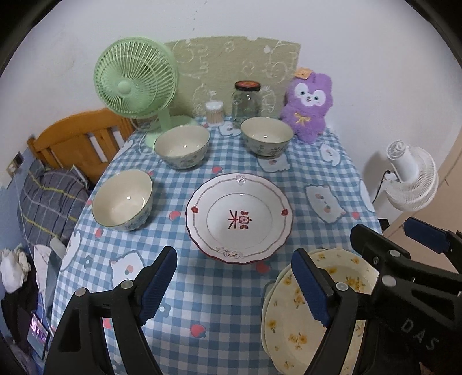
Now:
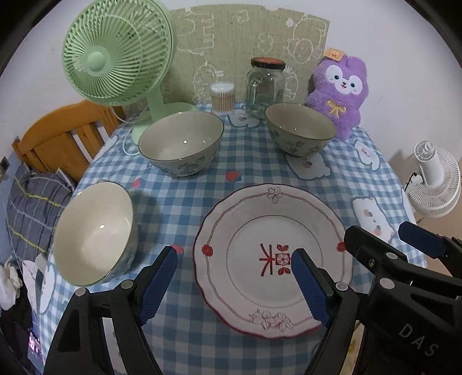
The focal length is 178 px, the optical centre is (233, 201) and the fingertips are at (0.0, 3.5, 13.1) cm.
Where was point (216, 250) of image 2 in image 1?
[200, 211]
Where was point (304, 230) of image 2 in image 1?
[260, 202]
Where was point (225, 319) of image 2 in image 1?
[201, 248]
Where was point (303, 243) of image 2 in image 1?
[259, 210]
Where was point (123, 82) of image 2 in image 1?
[143, 104]
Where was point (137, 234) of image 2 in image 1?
[152, 200]
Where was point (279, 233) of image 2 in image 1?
[243, 204]
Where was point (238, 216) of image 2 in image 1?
[216, 192]
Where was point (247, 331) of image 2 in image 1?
[214, 256]
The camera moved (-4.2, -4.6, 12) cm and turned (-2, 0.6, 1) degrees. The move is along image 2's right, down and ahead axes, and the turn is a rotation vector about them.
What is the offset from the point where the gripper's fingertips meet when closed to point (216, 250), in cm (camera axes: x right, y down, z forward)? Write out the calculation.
Match in image 1: (200, 211)
Lens distortion: small
With the camera's turn undone = (200, 211) rotated by (2, -0.6, -1) degrees = (198, 205)
Parallax in y = 205 − 250 = -45 px
Pixels from centre = 205 − 201 = 4 px
Depth = (focal length × move down − pixels from centre × move ahead) ÷ parallax = (178 × (-4.6) − 4 × 12) ÷ (-45) = (-818.8 − 48) ÷ (-45) = -866.8 ÷ (-45) = 19.3 cm
Right of the camera ≈ -1.8 cm
Down from the camera ≈ 5.5 cm
From the fingertips = (right, down, depth) − fingertips = (-1.8, 5.5, 19.3) − (0.0, 3.5, 13.1) = (-1.8, 2.0, 6.2) cm
Is that point where the fingertips would close? no
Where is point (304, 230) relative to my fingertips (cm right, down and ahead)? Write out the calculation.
Match in image 1: (260, 202)
Lens distortion: too large to triangulate
Estimated depth ≈ 21.1 cm
Right of the camera ≈ 9.1 cm
Down from the camera ≈ 3.6 cm
From the fingertips = (right, down, depth) − fingertips = (9.1, 3.6, 21.1) − (0.0, 3.5, 13.1) = (9.1, 0.1, 8.0) cm
Is that point where the fingertips would close? no
